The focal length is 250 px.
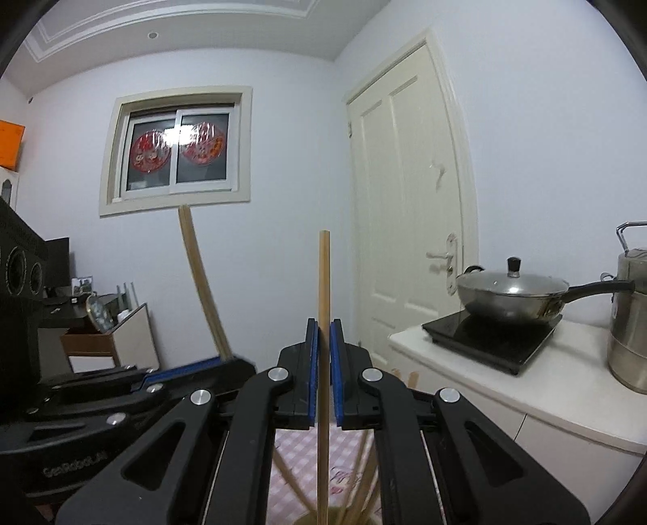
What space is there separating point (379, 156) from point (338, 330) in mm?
1389

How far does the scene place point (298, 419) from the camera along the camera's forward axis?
0.063 m

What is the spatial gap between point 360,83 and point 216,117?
985mm

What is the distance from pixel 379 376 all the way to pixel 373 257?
1.416 m

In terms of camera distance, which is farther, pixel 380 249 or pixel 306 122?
pixel 306 122

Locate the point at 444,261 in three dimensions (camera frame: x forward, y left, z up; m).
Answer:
(0.967, -0.514, 0.008)

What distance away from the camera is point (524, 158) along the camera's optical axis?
55.9cm

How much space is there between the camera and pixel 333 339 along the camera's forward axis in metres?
0.100

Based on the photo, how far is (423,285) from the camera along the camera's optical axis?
3.585 feet

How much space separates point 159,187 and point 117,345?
1.014 m

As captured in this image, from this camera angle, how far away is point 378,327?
4.812 ft

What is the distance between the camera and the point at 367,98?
4.297 feet

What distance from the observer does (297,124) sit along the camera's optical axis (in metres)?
1.492

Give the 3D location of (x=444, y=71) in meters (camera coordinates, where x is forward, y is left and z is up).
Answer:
(0.741, -0.527, 0.828)

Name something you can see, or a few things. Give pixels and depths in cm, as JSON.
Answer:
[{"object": "steel lidded wok", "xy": [511, 292], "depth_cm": 37.6}]

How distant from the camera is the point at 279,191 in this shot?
4.896 feet

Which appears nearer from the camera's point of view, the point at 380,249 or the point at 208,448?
the point at 208,448

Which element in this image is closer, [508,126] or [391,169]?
[508,126]
